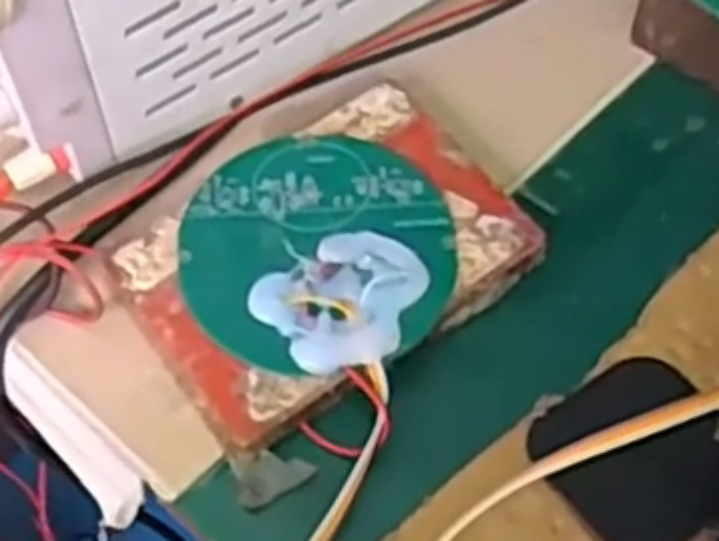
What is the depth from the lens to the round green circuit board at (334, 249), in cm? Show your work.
Edges: (177, 253), (458, 253)
Real size across the line of sight ≈ 9.0 cm
Apparent size = 458 − 177 = 281 px
Focal length ≈ 1230 px
Depth = focal length × real size ÷ apparent size = 1230 × 9.0 ÷ 281 = 39.4 cm
